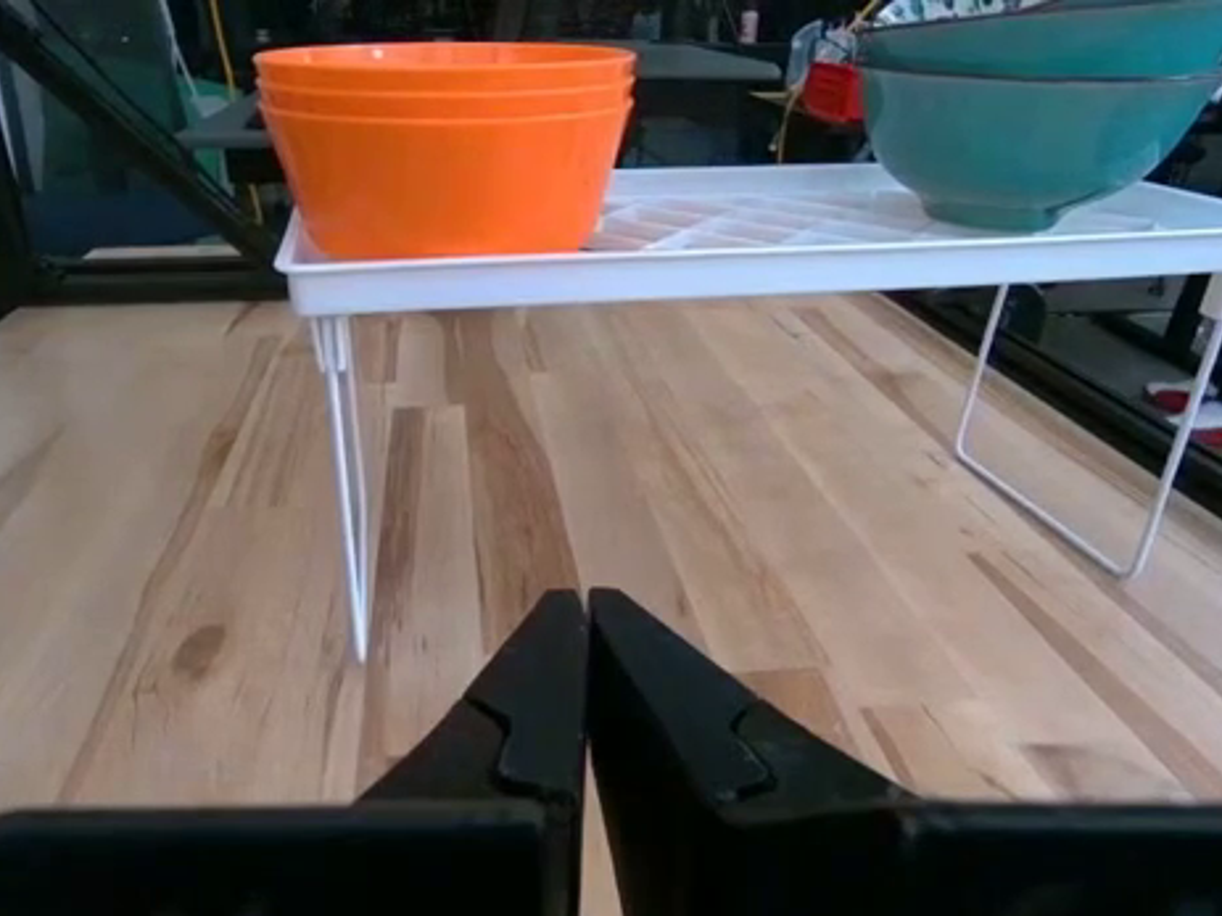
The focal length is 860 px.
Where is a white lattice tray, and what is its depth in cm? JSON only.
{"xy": [695, 249], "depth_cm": 26.7}
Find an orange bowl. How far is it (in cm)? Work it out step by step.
Location: (415, 186)
Endpoints: (289, 180), (605, 180)
Span in the image = 605 - 289 = 316 px
True span ~ 10.3 cm
Depth = focal length * true span / span in the image = 860 * 10.3 / 316 = 28.0 cm
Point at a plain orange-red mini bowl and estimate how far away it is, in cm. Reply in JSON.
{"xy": [595, 96], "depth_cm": 26.1}
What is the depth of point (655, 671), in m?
0.08
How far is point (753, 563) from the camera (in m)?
0.39
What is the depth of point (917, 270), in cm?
28.0
